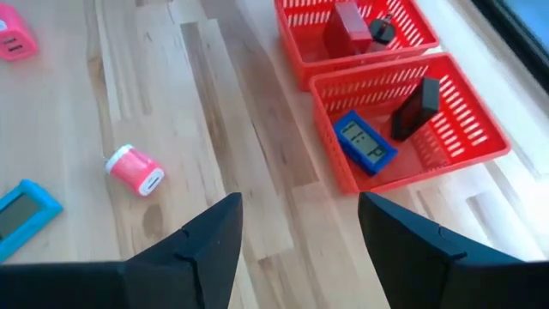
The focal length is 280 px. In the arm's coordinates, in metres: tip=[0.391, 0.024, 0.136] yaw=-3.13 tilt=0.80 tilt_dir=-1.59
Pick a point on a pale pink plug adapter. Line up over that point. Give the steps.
Pale pink plug adapter: pixel (18, 43)
Where the gripper would land: (286, 246)
Offset right in the image ~ -0.270 m
Offset up in the image ~ 0.184 m
Image right, in the arm's axes = (cos(yaw), sin(yaw)) = (cos(-3.13), sin(-3.13)) = (-1.000, -0.012)
Image up, in the arm's axes = (-sin(yaw), cos(yaw)) = (0.012, -1.000)
Move = offset right * image right + offset up * image up = -0.270 * (-1.000, -0.012) + 0.184 * (0.012, -1.000) = (0.272, -0.181) m
New position = tip + move = (0.391, 0.024) + (0.272, -0.181) = (0.663, -0.157) m
Length of the move = sqrt(0.272**2 + (-0.181)**2) = 0.327 m
Lined up to begin with (within 0.02 m)? 0.327 >= 0.02, so no
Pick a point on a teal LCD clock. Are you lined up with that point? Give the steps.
Teal LCD clock: pixel (29, 207)
Where the gripper would land: (286, 246)
Offset right in the image ~ -0.208 m
Offset up in the image ~ 0.023 m
Image right, in the arm's axes = (cos(yaw), sin(yaw)) = (cos(-3.13), sin(-3.13)) = (-1.000, -0.012)
Image up, in the arm's axes = (-sin(yaw), cos(yaw)) = (0.012, -1.000)
Move = offset right * image right + offset up * image up = -0.208 * (-1.000, -0.012) + 0.023 * (0.012, -1.000) = (0.208, -0.021) m
New position = tip + move = (0.391, 0.024) + (0.208, -0.021) = (0.599, 0.003) m
Length of the move = sqrt(0.208**2 + (-0.021)**2) = 0.209 m
Lined up (within 0.02 m)? 0.209 >= 0.02, so no
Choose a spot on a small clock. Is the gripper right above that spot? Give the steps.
Small clock: pixel (366, 148)
Where the gripper would land: (286, 246)
Offset right in the image ~ 0.077 m
Offset up in the image ~ 0.090 m
Image right, in the arm's axes = (cos(yaw), sin(yaw)) = (cos(-3.13), sin(-3.13)) = (-1.000, -0.012)
Image up, in the arm's axes = (-sin(yaw), cos(yaw)) = (0.012, -1.000)
Move = offset right * image right + offset up * image up = 0.077 * (-1.000, -0.012) + 0.090 * (0.012, -1.000) = (-0.076, -0.091) m
New position = tip + move = (0.391, 0.024) + (-0.076, -0.091) = (0.315, -0.067) m
Length of the move = sqrt((-0.076)**2 + (-0.091)**2) = 0.119 m
Lined up (within 0.02 m)? 0.119 >= 0.02, so no
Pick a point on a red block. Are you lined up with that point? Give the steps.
Red block: pixel (347, 37)
Where the gripper would land: (286, 246)
Offset right in the image ~ 0.061 m
Offset up in the image ~ 0.200 m
Image right, in the arm's axes = (cos(yaw), sin(yaw)) = (cos(-3.13), sin(-3.13)) = (-1.000, -0.012)
Image up, in the arm's axes = (-sin(yaw), cos(yaw)) = (0.012, -1.000)
Move = offset right * image right + offset up * image up = 0.061 * (-1.000, -0.012) + 0.200 * (0.012, -1.000) = (-0.059, -0.201) m
New position = tip + move = (0.391, 0.024) + (-0.059, -0.201) = (0.332, -0.177) m
Length of the move = sqrt((-0.059)**2 + (-0.201)**2) = 0.209 m
Lined up (within 0.02 m)? 0.209 >= 0.02, so no
